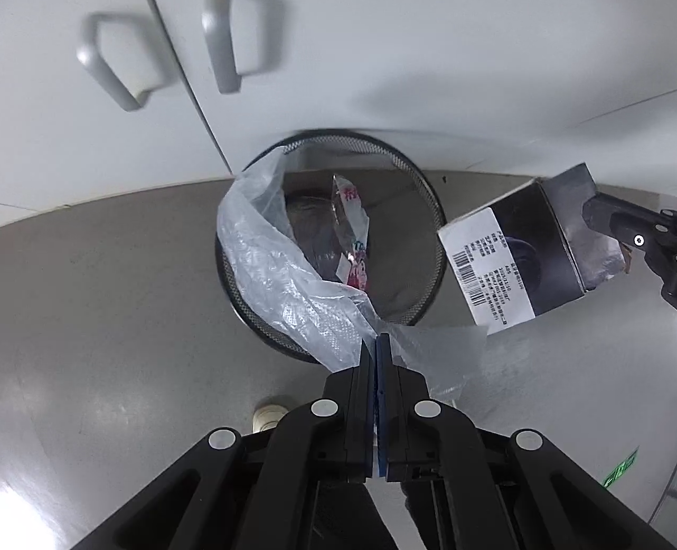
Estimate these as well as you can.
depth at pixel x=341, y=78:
21.8 cm.
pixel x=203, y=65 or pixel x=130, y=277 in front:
Pixel x=203, y=65.
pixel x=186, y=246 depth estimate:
53.5 cm.
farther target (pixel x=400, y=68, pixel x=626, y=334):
Pixel x=626, y=334.
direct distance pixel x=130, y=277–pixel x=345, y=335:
54.9 cm.
